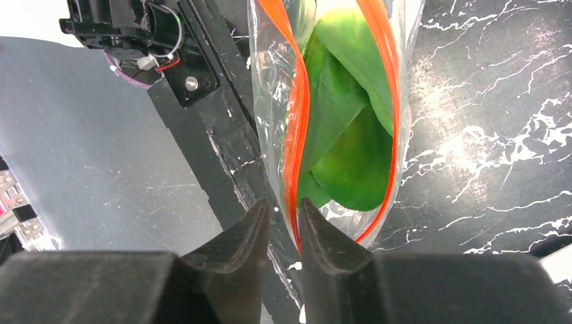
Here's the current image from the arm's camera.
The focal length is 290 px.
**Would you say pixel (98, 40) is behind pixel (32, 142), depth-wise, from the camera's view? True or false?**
False.

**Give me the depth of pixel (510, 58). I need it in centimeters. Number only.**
30.0

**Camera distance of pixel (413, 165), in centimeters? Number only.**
35.1

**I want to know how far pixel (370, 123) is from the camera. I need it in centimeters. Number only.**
16.7

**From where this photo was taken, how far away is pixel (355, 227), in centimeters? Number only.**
38.6

